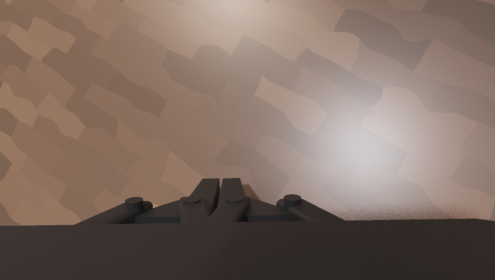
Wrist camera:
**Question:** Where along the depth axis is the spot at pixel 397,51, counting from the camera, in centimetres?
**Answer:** 12.8

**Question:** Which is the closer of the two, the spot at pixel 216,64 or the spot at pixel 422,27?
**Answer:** spot at pixel 422,27

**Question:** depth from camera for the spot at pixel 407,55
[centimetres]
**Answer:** 12.7

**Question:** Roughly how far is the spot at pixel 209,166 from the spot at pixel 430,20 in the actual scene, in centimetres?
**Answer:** 9.0

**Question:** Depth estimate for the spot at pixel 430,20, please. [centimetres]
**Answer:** 12.6

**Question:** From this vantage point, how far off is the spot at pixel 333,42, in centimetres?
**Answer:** 13.5

